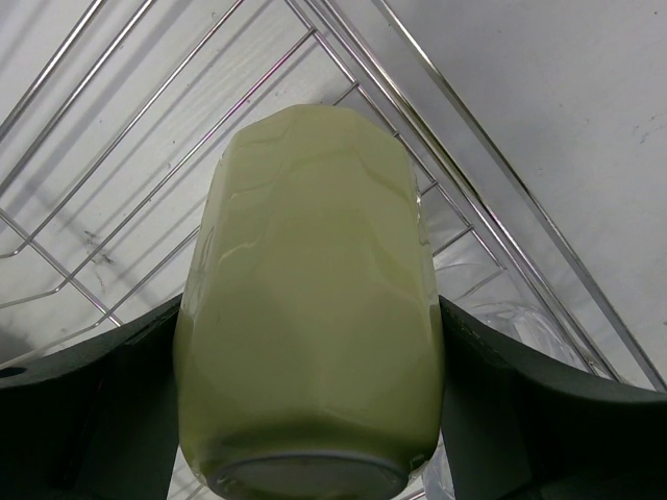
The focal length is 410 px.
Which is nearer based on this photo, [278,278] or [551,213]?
[278,278]

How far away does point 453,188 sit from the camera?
0.222 metres

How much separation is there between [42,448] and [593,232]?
251 mm

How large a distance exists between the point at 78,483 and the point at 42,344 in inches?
10.54

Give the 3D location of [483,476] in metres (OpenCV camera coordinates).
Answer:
(0.035, 0.051, 0.093)

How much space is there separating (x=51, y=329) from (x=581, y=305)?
0.349m

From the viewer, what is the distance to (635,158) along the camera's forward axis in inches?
8.16

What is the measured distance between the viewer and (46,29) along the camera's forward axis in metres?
0.214

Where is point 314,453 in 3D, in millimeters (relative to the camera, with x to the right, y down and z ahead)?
(-4, 41, 82)

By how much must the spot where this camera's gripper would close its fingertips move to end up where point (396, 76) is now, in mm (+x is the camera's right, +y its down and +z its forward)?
(39, -107, 56)

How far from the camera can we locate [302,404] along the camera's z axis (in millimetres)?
82

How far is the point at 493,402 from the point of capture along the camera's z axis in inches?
3.42

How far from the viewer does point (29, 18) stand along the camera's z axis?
21.3 cm

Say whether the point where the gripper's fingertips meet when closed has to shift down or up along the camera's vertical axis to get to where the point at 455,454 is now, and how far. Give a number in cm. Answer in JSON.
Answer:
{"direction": "down", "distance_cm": 3.8}

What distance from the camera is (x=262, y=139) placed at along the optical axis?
0.441 feet

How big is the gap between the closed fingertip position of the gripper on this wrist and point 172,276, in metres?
0.146

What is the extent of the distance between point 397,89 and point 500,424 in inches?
6.78

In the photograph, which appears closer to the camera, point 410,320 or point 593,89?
point 410,320

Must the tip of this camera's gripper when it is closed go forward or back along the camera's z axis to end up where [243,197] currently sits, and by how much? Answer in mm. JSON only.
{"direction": "back", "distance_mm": 31}

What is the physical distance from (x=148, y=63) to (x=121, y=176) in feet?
0.219

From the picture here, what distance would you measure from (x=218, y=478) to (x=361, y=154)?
0.304 ft

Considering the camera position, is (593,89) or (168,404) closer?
(168,404)

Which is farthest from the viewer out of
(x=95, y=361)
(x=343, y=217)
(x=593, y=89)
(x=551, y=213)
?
(x=551, y=213)

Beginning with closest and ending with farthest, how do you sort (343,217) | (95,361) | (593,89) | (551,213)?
(95,361) < (343,217) < (593,89) < (551,213)

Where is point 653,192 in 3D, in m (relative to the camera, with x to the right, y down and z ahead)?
(0.169, -0.032, 0.212)

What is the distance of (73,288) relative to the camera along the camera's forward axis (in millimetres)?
271

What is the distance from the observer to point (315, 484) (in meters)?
0.092
